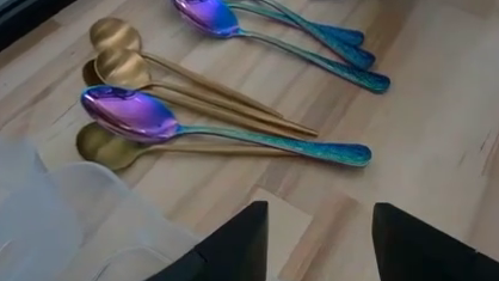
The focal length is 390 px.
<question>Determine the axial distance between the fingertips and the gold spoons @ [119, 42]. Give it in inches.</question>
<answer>8.9 in</answer>
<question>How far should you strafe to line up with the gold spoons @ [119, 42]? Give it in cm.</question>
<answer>15.0 cm left</answer>
